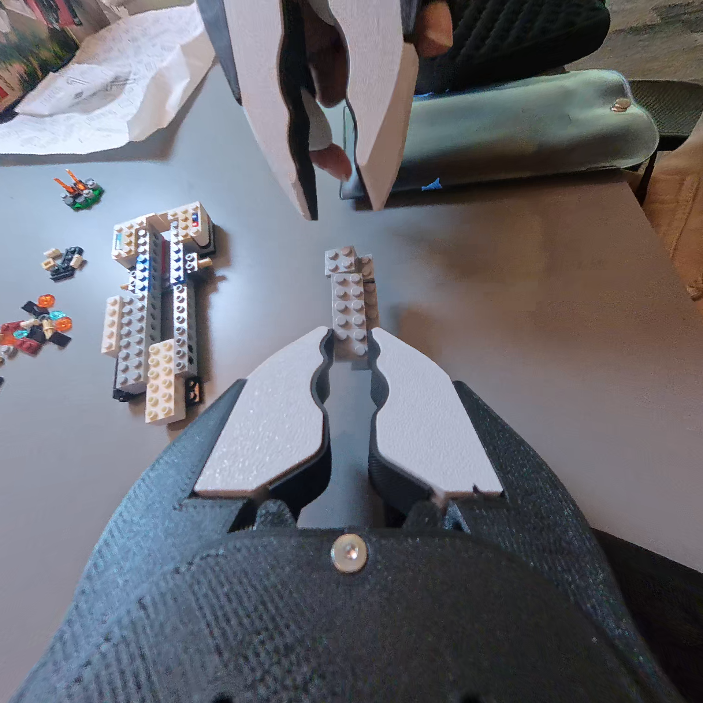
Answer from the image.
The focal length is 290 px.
The paper sheet at (95, 87) — depth? Tell me briefly. -> Roughly 331 mm.
Not the pixel distance, the real one: how far is the paper sheet at (95, 87) from the narrow grey brick strip at (348, 304)? Tell me briefly. -> Around 437 mm, point to point.
Given the dark pouch at (513, 129) and the narrow grey brick strip at (348, 304), return the one farther from the camera. Answer in a sentence. -> The dark pouch is farther.
What's the spatial distance between the dark pouch at (513, 129) and the spot at pixel (347, 358)? Tell me briefly. -> About 211 mm, straight-line.
The spot at pixel (152, 51): less than 600 mm from camera? Answer yes or no. -> yes
Can you tell how far the spot at pixel (547, 448) is from the camera? Tell me briefly. -> Roughly 140 mm from the viewpoint.
